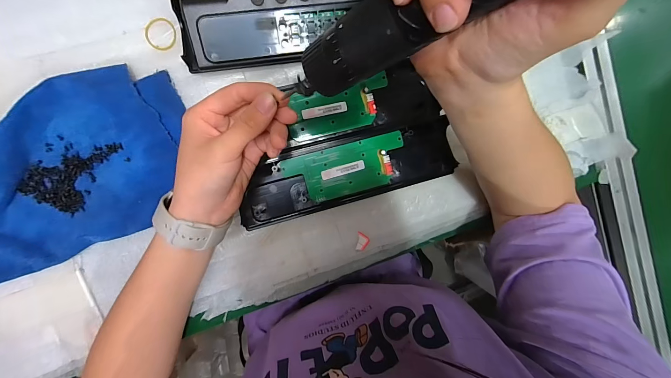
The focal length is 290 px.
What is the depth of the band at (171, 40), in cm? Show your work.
Edges: (161, 17), (161, 51)
Actual size ≈ 3.4 cm
Apparent size = 51 - 17 = 34 px
Distance = focal length * actual size / apparent size = 290 * 3.4 / 34 = 29.0 cm
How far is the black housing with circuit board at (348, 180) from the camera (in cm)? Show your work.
Edges: (242, 201), (449, 144)
Actual size ≈ 24.1 cm
Apparent size = sqrt((449 - 242)^2 + (201 - 144)^2) = 215 px
Distance = focal length * actual size / apparent size = 290 * 24.1 / 215 = 32.5 cm
